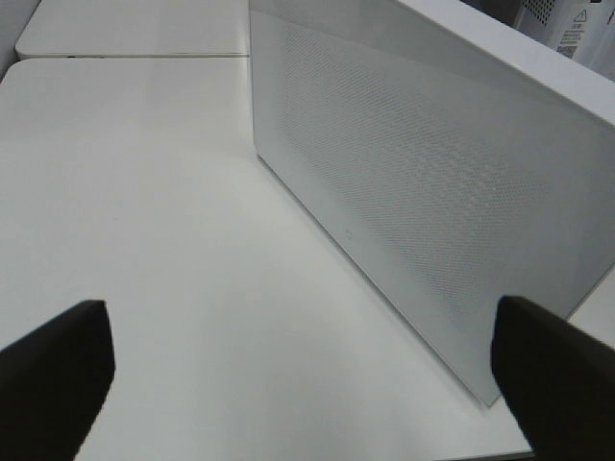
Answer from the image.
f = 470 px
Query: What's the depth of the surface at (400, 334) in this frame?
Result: Around 40.4 cm
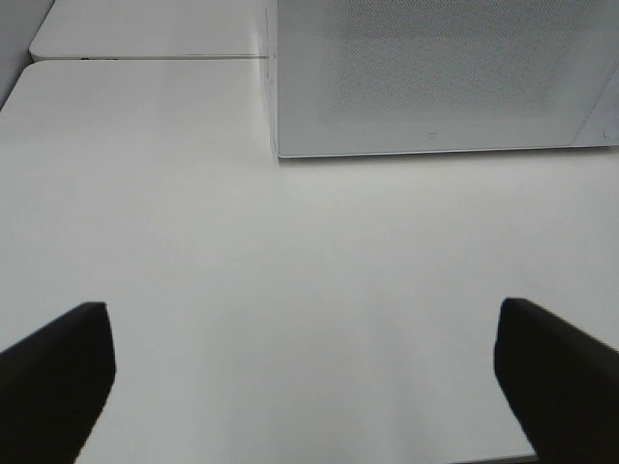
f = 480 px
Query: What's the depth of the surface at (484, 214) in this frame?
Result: Around 49.3 cm
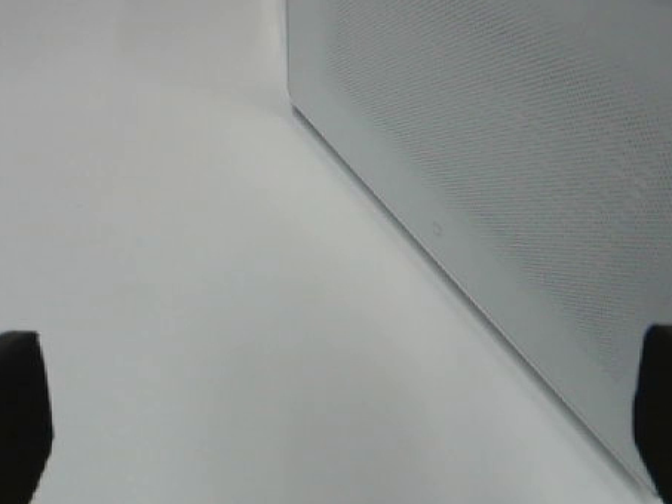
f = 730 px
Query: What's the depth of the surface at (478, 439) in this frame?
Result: Around 38.4 cm
